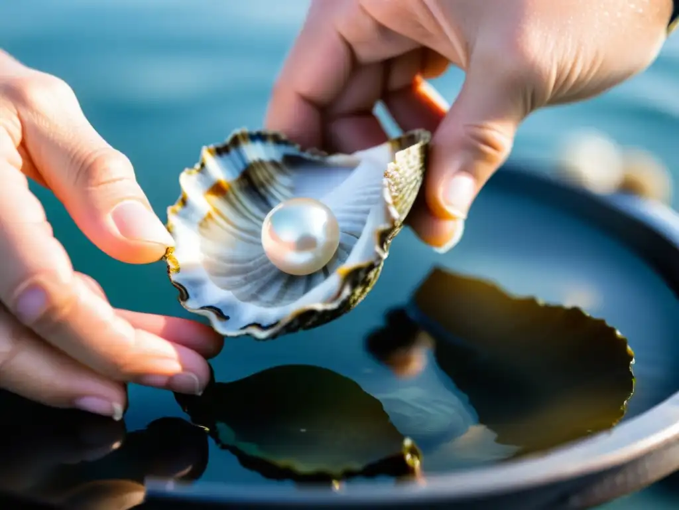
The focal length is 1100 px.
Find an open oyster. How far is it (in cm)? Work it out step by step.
Pixel: (271, 246)
Endpoints: (171, 279), (424, 170)
Size in the image = √((424 - 171)² + (279 - 170)²) = 275 px
Real size ≈ 8.0 cm
Distance = focal length · real size / size in the image = 1100 · 8.0 / 275 = 32.0 cm
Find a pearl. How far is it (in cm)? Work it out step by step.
Pixel: (300, 236)
Endpoints: (266, 254), (335, 218)
Size in the image = √((335 - 266)² + (254 - 218)²) = 78 px
Real size ≈ 2.2 cm
Distance = focal length · real size / size in the image = 1100 · 2.2 / 78 = 31.0 cm
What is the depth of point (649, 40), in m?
0.354
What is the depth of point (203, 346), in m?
0.295
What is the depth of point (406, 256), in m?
0.367
